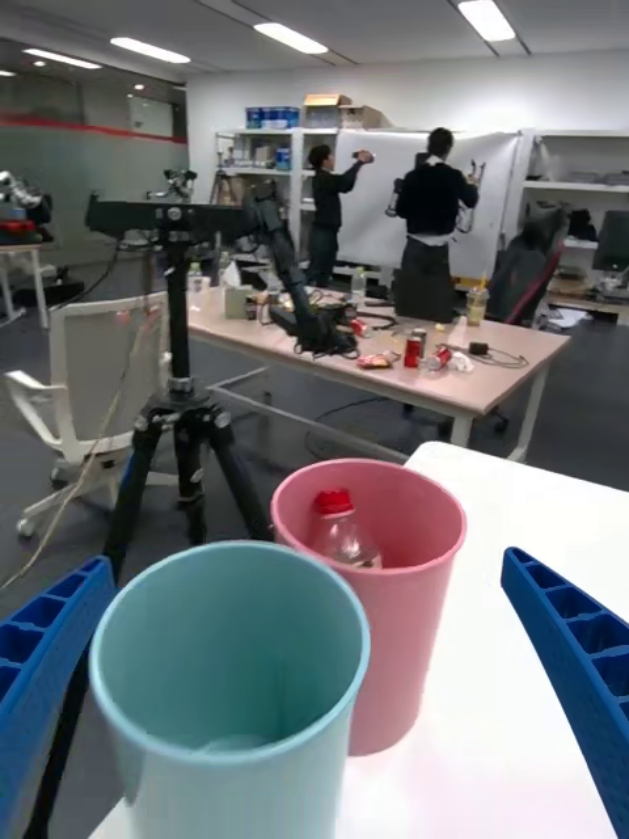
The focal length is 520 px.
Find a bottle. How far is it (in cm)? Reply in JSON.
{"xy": [337, 531], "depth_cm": 48.4}
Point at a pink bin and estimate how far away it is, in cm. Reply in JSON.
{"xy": [418, 531], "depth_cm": 49.9}
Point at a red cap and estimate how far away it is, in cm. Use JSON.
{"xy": [330, 502], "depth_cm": 49.0}
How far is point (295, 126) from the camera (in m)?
6.92
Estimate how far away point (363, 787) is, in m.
0.44
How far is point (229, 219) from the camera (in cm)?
76.8
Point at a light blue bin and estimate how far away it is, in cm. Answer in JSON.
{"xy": [223, 688], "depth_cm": 42.1}
